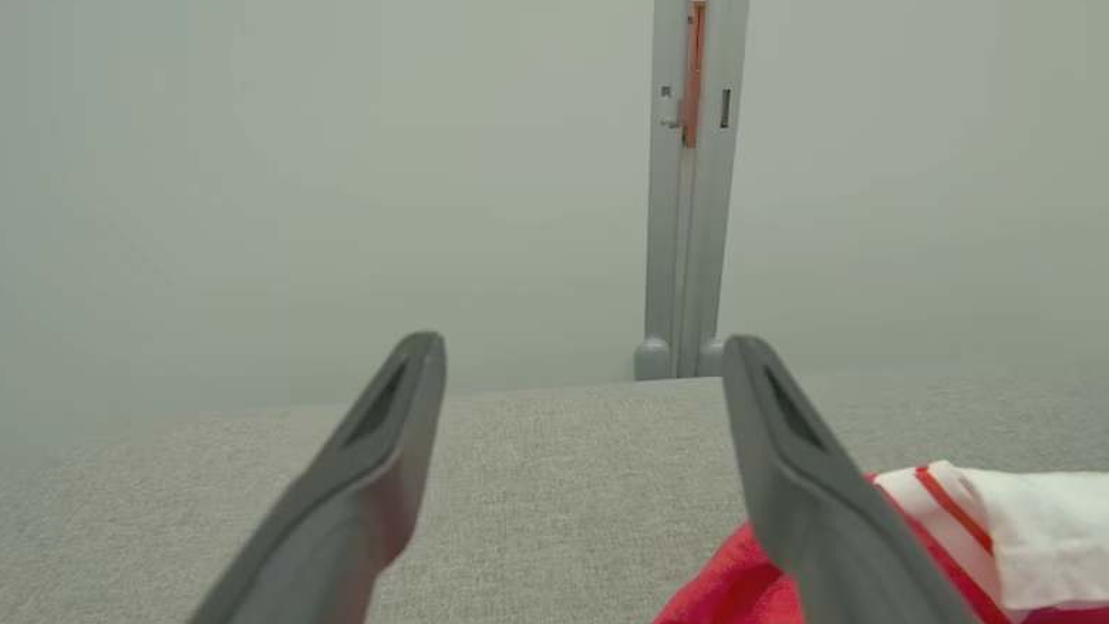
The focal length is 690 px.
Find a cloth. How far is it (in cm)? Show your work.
Position in the image: (1058, 539)
Endpoints: (1072, 607), (1078, 473)
Size in the image = sqrt((1078 - 1072)**2 + (607 - 473)**2) = 134 px
Real size ~ 3.7 cm
Distance from the camera = focal length * real size / size in the image = 690 * 3.7 / 134 = 19.1 cm
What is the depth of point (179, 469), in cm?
36.0
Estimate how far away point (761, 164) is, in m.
0.66
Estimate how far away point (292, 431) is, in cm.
39.4
